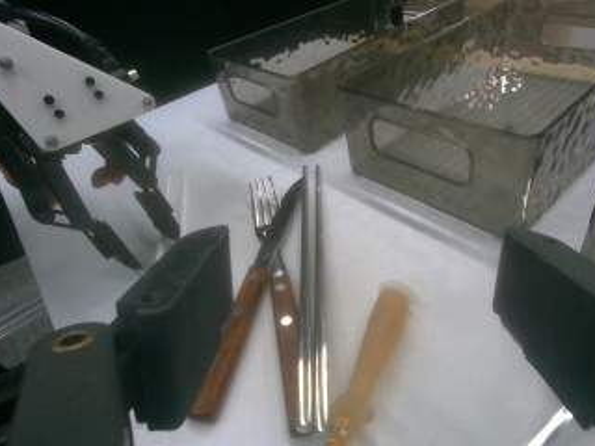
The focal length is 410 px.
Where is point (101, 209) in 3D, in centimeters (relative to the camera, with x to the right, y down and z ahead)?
(-17.7, -1.3, 38.0)

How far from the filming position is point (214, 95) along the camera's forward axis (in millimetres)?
548

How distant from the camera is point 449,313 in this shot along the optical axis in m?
0.220

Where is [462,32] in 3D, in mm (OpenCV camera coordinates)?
(157, -182, 373)

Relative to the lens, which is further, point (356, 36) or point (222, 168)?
point (356, 36)

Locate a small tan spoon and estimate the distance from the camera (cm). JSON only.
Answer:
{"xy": [370, 354], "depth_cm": 20.3}

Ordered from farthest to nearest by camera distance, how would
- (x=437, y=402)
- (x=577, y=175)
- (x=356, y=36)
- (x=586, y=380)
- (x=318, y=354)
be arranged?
(x=356, y=36) > (x=577, y=175) > (x=318, y=354) > (x=437, y=402) > (x=586, y=380)

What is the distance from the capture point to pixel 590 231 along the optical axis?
0.196m

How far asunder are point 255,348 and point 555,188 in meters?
0.215

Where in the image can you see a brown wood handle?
(240, 307)

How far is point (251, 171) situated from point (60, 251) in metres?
0.171

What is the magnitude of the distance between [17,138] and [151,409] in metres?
0.228

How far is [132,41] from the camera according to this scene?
0.873m

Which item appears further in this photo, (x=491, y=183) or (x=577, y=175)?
(x=577, y=175)

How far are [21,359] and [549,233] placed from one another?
127.8cm

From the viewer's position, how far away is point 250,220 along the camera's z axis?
0.325 m

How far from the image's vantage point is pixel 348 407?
0.176 m

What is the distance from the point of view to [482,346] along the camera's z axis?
0.658 ft

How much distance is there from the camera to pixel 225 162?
15.87 inches
